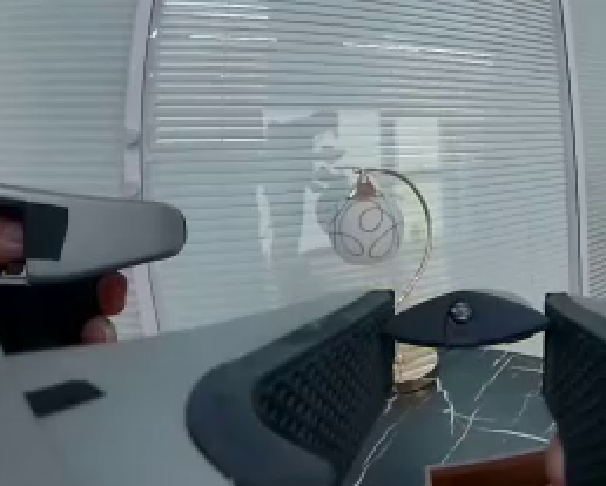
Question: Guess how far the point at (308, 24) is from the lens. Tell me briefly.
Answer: Depth: 70.9 centimeters.

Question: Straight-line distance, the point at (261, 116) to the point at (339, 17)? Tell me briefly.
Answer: Best guess: 27.9 centimeters.

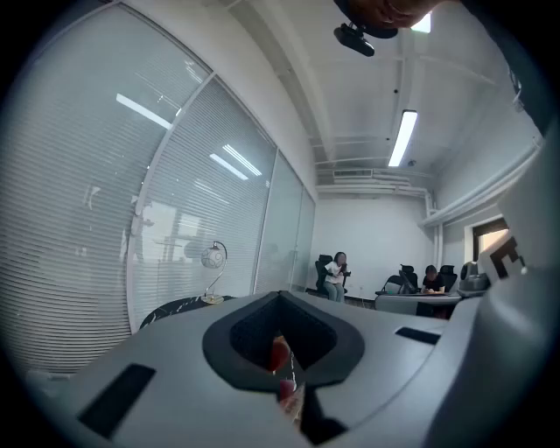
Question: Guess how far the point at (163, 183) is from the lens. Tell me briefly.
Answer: Depth: 58.2 centimeters.

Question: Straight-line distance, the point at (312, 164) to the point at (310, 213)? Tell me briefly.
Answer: Best guess: 119.5 centimeters.

